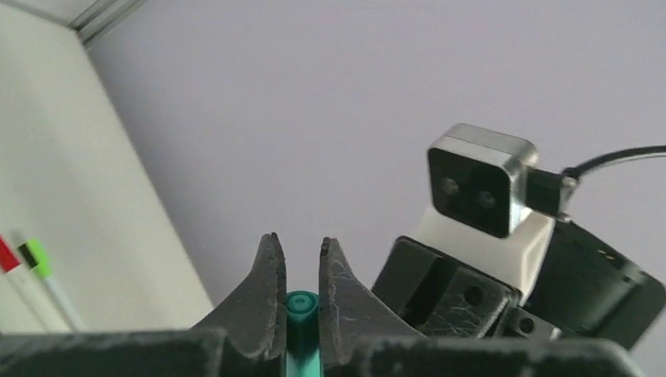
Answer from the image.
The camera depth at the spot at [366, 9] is 63.8 cm.
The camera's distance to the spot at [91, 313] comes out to 40.9 cm.
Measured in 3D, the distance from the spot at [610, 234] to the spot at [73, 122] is 65.6 cm.
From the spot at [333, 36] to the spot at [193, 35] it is 22.0 cm.
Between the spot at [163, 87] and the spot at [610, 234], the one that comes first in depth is the spot at [610, 234].
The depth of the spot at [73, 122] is 52.2 cm.
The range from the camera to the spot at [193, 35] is 69.4 cm.
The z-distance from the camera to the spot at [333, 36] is 64.8 cm.
